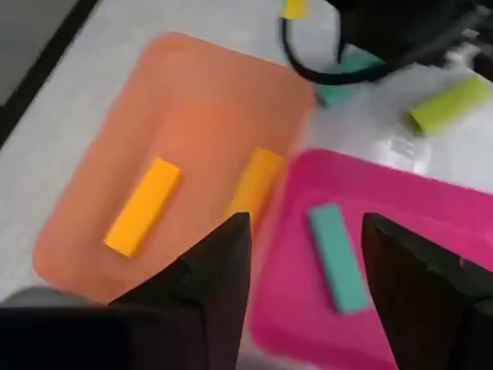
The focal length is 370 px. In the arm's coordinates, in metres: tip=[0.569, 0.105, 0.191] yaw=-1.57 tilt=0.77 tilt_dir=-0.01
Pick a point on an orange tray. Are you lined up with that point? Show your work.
Orange tray: at (210, 104)
Going straight down, the gripper lands at: (282, 287)
Gap right in the picture ~ -0.064 m
Gap up in the picture ~ 0.158 m
Picture right, in the arm's axes = (cos(yaw), sin(yaw)) = (cos(-1.57), sin(-1.57)) = (0.001, -1.000)
Picture up, in the arm's axes = (-sin(yaw), cos(yaw)) = (1.000, 0.001)
Move = gap right * picture right + gap up * picture up = -0.064 * (0.001, -1.000) + 0.158 * (1.000, 0.001) = (0.158, 0.064) m
New position = tip + move = (0.569, 0.105) + (0.158, 0.064) = (0.727, 0.169) m
Distance to move = sqrt(0.158**2 + 0.064**2) = 0.170 m
Lined up (within 0.02 m)? 0.170 >= 0.02, so no
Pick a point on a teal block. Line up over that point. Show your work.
Teal block: at (343, 273)
Going straight down, the gripper lands at: (282, 287)
Gap right in the picture ~ 0.044 m
Gap up in the picture ~ 0.008 m
Picture right, in the arm's axes = (cos(yaw), sin(yaw)) = (cos(-1.57), sin(-1.57)) = (0.001, -1.000)
Picture up, in the arm's axes = (-sin(yaw), cos(yaw)) = (1.000, 0.001)
Move = gap right * picture right + gap up * picture up = 0.044 * (0.001, -1.000) + 0.008 * (1.000, 0.001) = (0.008, -0.044) m
New position = tip + move = (0.569, 0.105) + (0.008, -0.044) = (0.577, 0.061) m
Distance to move = sqrt(0.008**2 + (-0.044)**2) = 0.045 m
Already lined up (within 0.02 m)? 0.045 >= 0.02, so no
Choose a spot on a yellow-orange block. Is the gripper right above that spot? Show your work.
Yellow-orange block: at (140, 213)
Going straight down, the gripper lands at: (282, 287)
Gap right in the picture ~ -0.110 m
Gap up in the picture ~ 0.053 m
Picture right, in the arm's axes = (cos(yaw), sin(yaw)) = (cos(-1.57), sin(-1.57)) = (0.001, -1.000)
Picture up, in the arm's axes = (-sin(yaw), cos(yaw)) = (1.000, 0.001)
Move = gap right * picture right + gap up * picture up = -0.110 * (0.001, -1.000) + 0.053 * (1.000, 0.001) = (0.053, 0.110) m
New position = tip + move = (0.569, 0.105) + (0.053, 0.110) = (0.622, 0.215) m
Distance to move = sqrt(0.053**2 + 0.110**2) = 0.122 m
Lined up (within 0.02 m)? 0.122 >= 0.02, so no
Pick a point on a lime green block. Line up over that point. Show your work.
Lime green block: at (447, 106)
Going straight down, the gripper lands at: (282, 287)
Gap right in the picture ~ 0.146 m
Gap up in the picture ~ 0.149 m
Picture right, in the arm's axes = (cos(yaw), sin(yaw)) = (cos(-1.57), sin(-1.57)) = (0.001, -1.000)
Picture up, in the arm's axes = (-sin(yaw), cos(yaw)) = (1.000, 0.001)
Move = gap right * picture right + gap up * picture up = 0.146 * (0.001, -1.000) + 0.149 * (1.000, 0.001) = (0.149, -0.146) m
New position = tip + move = (0.569, 0.105) + (0.149, -0.146) = (0.718, -0.041) m
Distance to move = sqrt(0.149**2 + (-0.146)**2) = 0.209 m
Already lined up (within 0.02 m)? 0.209 >= 0.02, so no
